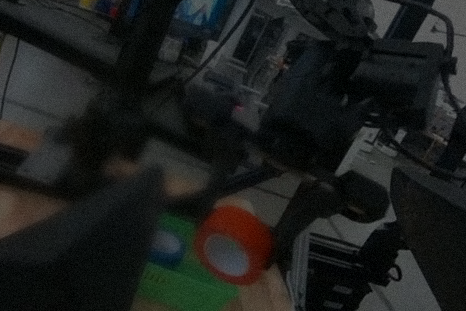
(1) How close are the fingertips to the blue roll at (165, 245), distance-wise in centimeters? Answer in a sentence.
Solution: The fingertips are 42.1 cm from the blue roll at (165, 245).
